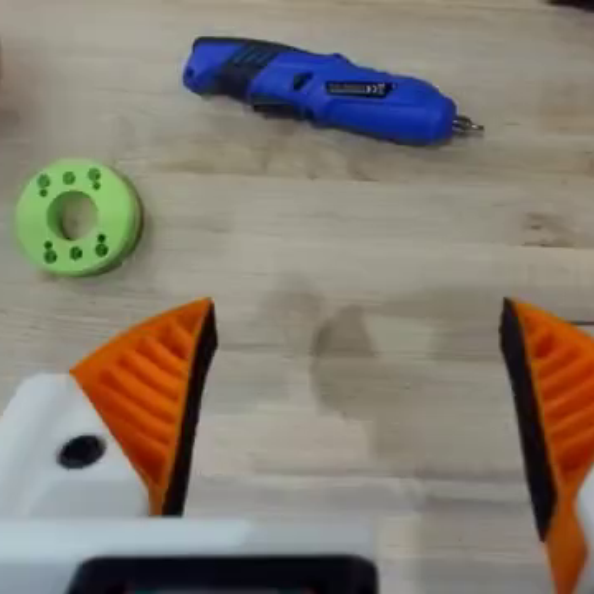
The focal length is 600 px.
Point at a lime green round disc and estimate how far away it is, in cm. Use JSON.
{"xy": [80, 256], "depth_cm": 45.8}
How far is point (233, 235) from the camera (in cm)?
47.2
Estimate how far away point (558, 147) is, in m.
0.477
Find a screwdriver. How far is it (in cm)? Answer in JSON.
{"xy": [304, 84], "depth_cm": 44.1}
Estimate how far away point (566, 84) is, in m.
0.481
